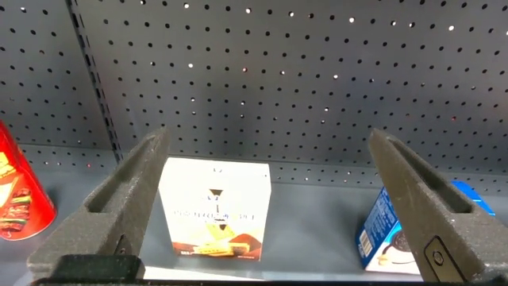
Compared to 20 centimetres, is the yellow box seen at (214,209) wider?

no

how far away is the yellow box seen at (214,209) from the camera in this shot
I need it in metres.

Close to 0.294 metres.

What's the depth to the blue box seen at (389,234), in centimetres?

It's roughly 32.4 centimetres from the lens.

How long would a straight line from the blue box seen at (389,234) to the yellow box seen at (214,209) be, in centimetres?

~22.1 centimetres

